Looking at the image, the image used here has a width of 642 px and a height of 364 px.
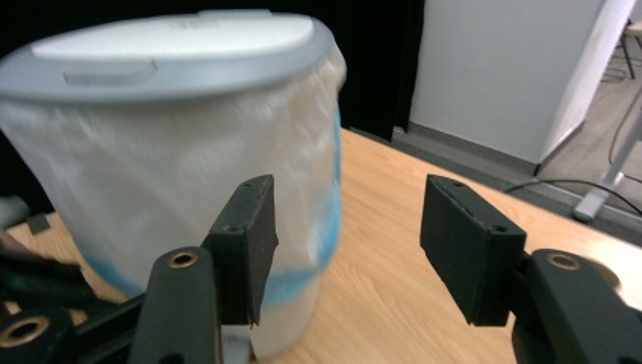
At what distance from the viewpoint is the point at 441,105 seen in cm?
182.2

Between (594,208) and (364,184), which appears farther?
(594,208)

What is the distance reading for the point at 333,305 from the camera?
1.093ft

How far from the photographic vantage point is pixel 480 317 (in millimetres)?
75

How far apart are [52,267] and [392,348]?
0.284 meters

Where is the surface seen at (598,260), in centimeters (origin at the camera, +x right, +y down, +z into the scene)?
(31.8, 9.0, 37.3)

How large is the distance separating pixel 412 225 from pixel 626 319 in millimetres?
391

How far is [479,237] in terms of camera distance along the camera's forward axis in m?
0.073

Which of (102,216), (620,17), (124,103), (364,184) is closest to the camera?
(124,103)

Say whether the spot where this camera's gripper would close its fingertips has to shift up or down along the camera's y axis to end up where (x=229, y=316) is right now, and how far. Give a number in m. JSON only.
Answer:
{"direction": "down", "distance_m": 0.024}

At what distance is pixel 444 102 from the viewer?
1.807 metres

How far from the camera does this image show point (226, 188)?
16.5cm

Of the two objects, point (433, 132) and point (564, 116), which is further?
point (433, 132)

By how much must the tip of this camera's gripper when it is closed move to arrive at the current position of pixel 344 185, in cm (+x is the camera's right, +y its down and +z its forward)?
(2.9, 0.0, 40.4)

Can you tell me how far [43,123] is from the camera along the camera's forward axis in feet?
0.473

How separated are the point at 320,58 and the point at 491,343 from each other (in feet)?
0.941

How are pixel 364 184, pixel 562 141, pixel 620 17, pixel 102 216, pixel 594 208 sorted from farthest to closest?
pixel 562 141, pixel 620 17, pixel 594 208, pixel 364 184, pixel 102 216

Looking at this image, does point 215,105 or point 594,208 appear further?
point 594,208

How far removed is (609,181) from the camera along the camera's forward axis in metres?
1.465

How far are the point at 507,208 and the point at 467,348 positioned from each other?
0.235 meters

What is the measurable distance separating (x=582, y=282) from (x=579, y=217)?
1636 millimetres

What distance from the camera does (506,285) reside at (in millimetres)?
73

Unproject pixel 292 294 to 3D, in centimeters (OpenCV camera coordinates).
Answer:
(-1.8, 7.6, 22.1)

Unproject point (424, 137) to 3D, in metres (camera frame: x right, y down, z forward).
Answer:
(0.630, -0.267, 1.988)

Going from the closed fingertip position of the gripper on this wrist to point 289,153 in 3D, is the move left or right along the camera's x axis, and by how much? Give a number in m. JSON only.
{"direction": "left", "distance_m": 0.025}

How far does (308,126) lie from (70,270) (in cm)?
22.9

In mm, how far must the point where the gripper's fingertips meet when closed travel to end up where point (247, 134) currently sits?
68
